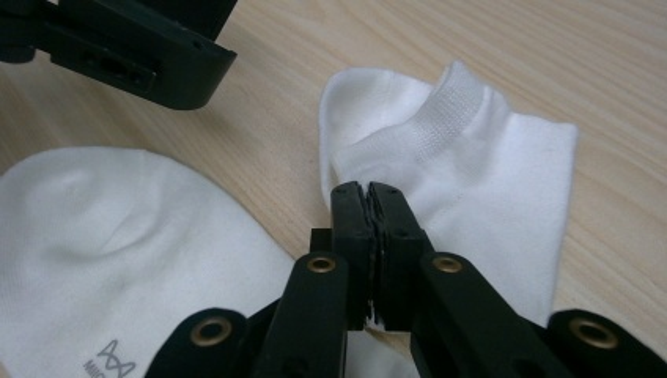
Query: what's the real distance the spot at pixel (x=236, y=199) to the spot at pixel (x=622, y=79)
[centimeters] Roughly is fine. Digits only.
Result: 18
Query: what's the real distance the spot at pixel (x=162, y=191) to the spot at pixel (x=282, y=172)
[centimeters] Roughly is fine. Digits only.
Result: 5
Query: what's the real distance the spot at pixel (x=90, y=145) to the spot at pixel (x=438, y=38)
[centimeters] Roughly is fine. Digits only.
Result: 17
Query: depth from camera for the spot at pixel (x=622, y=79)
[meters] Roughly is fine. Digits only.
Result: 0.16
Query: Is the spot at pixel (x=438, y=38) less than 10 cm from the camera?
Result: no
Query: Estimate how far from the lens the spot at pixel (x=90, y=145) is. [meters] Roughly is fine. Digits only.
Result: 0.14
